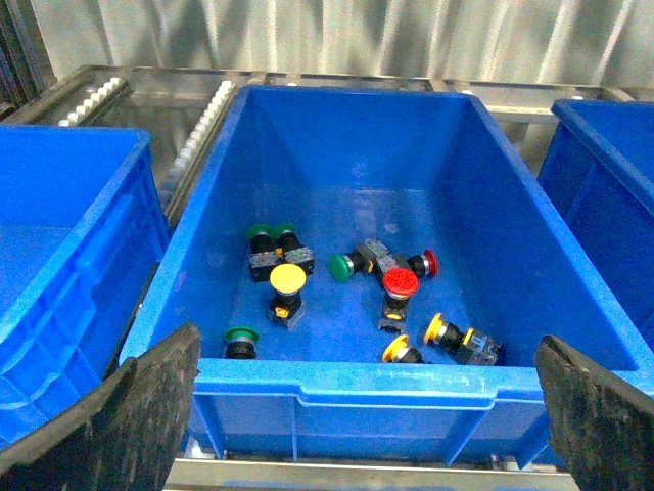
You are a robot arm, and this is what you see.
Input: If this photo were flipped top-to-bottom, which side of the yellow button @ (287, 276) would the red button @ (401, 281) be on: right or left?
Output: right
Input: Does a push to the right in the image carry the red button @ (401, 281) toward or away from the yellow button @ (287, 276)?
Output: away from
